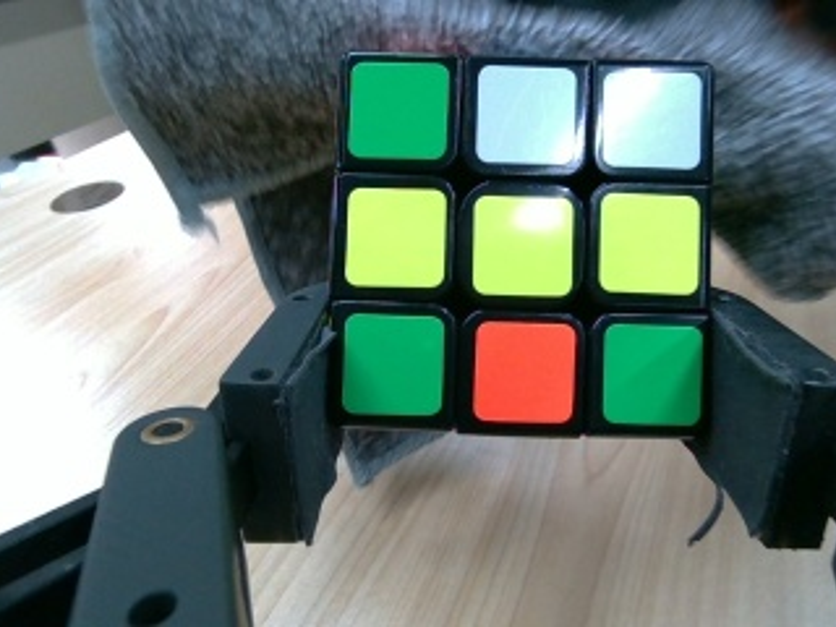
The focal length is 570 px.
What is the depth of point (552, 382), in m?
0.086
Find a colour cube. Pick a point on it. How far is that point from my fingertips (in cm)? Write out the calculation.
Where the fingertips would meet: pixel (499, 351), depth ≈ 11.4 cm
Colour cube: pixel (518, 273), depth ≈ 8.8 cm
Forward = object depth - fingertip depth = 8.8 - 11.4 = -2.6 cm
Right of the fingertips ≈ 0.1 cm
Down from the fingertips ≈ -1.4 cm
Distance = √(forward² + right² + down²) = √((-2.6)² + 0.1² + (-1.4)²) = 3.0 cm
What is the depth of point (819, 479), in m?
0.071
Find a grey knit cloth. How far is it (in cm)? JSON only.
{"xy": [215, 66], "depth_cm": 11.2}
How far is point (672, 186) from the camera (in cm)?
8.6
